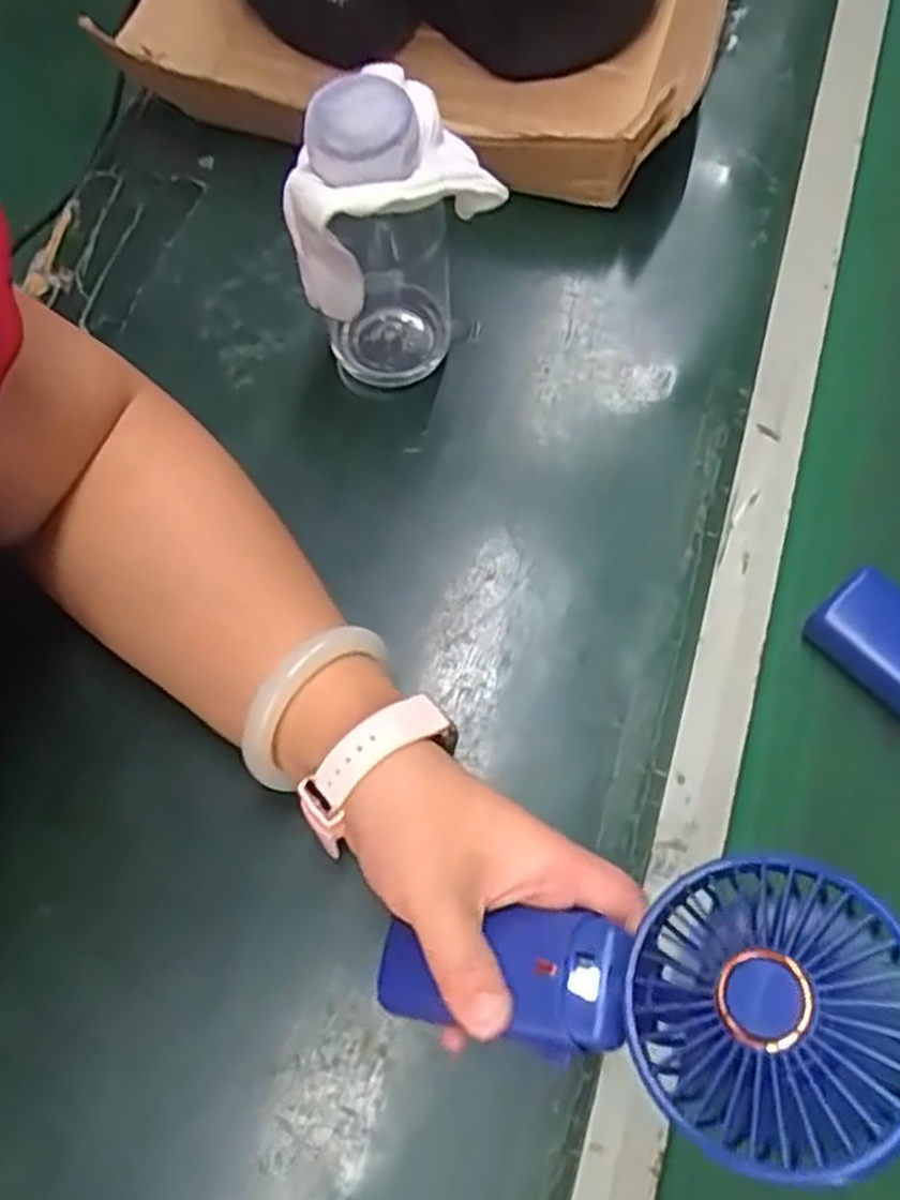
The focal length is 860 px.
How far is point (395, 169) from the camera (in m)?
0.32
